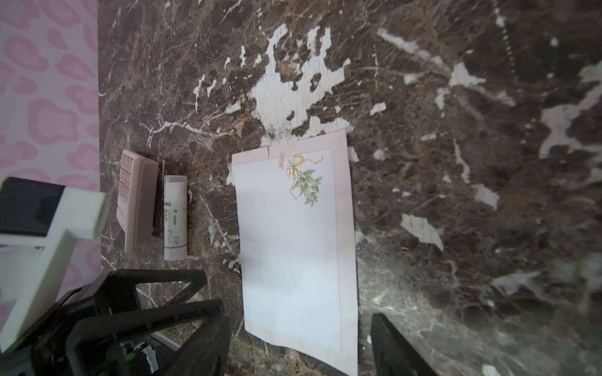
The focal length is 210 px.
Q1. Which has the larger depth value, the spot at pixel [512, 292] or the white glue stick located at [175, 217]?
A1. white glue stick located at [175, 217]

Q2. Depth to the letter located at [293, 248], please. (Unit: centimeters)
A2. 18.7

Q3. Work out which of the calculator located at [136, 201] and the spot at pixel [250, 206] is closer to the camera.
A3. spot at pixel [250, 206]

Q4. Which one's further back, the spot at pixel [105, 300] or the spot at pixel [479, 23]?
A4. spot at pixel [105, 300]

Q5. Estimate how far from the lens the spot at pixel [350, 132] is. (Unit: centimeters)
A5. 16.0

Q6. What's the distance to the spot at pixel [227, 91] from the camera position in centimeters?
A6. 23.4

